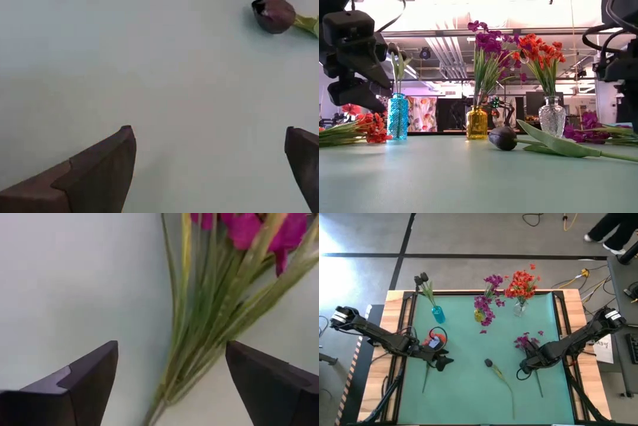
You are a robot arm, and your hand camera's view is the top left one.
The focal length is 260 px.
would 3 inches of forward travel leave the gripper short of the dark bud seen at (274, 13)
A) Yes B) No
A
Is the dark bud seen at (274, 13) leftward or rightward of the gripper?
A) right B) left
A
